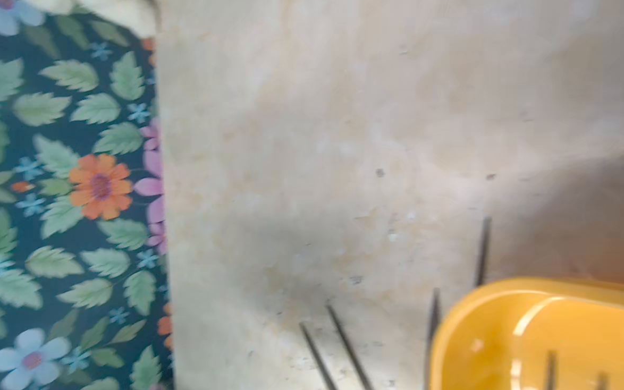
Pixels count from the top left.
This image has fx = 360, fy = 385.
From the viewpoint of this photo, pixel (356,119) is 29 centimetres away.
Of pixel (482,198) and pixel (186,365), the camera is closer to pixel (482,198).
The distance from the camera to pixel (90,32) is 64 centimetres.
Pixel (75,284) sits 61 centimetres from the camera.
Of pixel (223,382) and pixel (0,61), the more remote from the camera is pixel (0,61).
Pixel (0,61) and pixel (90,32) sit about 13 centimetres from each other.
